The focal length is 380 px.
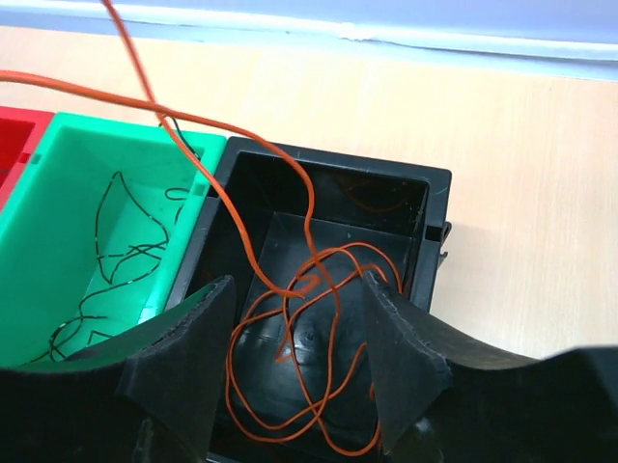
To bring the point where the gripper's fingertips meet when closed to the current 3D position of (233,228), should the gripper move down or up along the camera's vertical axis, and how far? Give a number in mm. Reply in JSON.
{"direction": "up", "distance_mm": 23}

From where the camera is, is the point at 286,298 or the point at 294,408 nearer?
the point at 294,408

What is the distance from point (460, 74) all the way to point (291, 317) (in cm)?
22.7

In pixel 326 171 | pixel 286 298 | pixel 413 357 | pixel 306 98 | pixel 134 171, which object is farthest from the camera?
pixel 306 98

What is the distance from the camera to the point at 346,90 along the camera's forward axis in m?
0.310

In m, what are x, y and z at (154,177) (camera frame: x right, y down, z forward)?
(-0.112, -0.041, 0.274)

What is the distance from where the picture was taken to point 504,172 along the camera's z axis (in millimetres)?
263

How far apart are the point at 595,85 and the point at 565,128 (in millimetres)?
44

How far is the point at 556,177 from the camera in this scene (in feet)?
0.840

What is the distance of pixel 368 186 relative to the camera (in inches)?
8.10

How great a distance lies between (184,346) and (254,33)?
34.0 cm

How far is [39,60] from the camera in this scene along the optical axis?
1.265 feet

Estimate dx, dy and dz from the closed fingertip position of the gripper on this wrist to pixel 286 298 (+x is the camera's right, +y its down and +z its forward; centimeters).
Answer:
(-1.1, 2.3, 10.2)

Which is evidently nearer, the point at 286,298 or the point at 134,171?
the point at 286,298

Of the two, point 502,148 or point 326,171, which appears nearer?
point 326,171

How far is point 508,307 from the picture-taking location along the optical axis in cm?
23.2

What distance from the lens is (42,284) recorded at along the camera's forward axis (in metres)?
0.245

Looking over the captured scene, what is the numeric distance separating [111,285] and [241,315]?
103mm

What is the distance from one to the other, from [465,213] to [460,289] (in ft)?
0.174

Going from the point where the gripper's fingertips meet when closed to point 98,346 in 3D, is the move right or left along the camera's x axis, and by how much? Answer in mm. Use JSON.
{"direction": "left", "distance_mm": 40}

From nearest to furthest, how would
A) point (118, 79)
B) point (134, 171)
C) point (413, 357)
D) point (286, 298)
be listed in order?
point (413, 357) → point (286, 298) → point (134, 171) → point (118, 79)

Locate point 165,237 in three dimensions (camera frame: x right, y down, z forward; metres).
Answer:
(-0.108, 0.003, 0.283)

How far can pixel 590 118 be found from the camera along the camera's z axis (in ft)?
0.877

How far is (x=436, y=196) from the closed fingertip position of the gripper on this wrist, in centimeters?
8.1

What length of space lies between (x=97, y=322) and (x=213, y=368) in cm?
19.3

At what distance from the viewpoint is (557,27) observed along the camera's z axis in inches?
11.33

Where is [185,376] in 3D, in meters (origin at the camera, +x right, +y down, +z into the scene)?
(-0.030, 0.034, 0.091)
